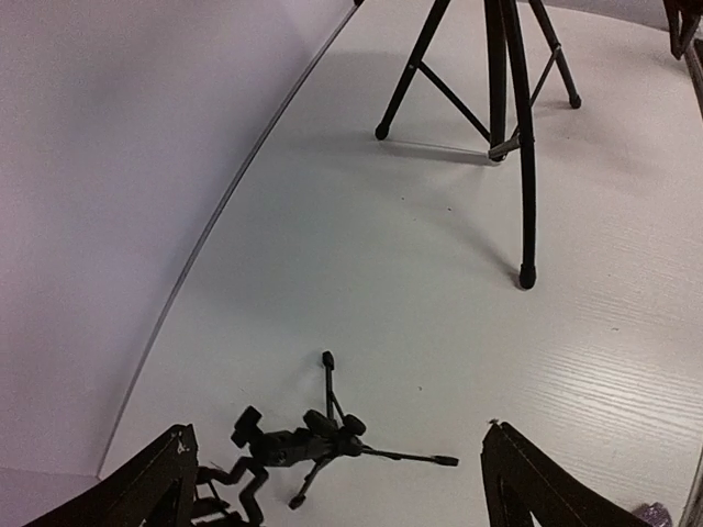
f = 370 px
Between the spot at (138, 277) and the spot at (522, 118), which is nearer the lens? Return JSON.
=> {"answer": "spot at (522, 118)"}
the depth at the spot at (307, 383), in cm? Return JSON.
=> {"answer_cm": 40.4}
The spot at (610, 75) nearer to the lens than the spot at (296, 56)? Return JSON.
=> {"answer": true}
Find out if the spot at (604, 453) is farther than 50 cm from the camera
Return JSON.
=> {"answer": false}
How far back from the lens is the spot at (210, 216), in cm? Return JSON.
=> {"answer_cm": 57.8}
